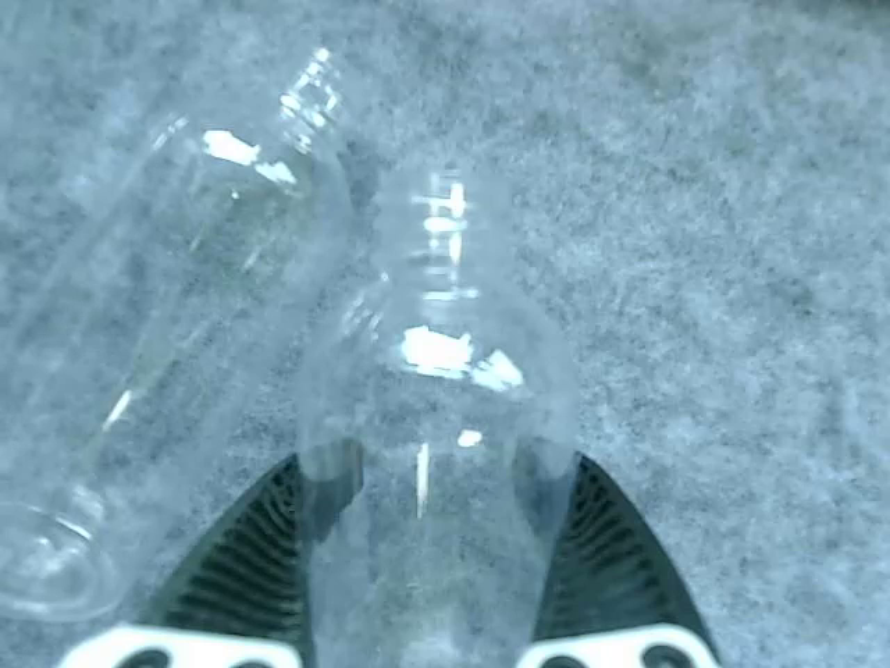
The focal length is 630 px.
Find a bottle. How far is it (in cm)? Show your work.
Pixel: (134, 354)
Endpoints: (57, 263), (249, 386)
Span in the image = √((249 − 57)² + (386 − 263)²) = 228 px
Physical span ≈ 5.0 cm
Distance = focal length × physical span / span in the image = 630 × 5.0 / 228 = 13.8 cm
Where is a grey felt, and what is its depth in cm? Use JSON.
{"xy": [687, 149], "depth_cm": 14.8}
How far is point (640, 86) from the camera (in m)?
0.149
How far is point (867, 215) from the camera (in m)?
0.149
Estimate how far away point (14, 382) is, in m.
0.135
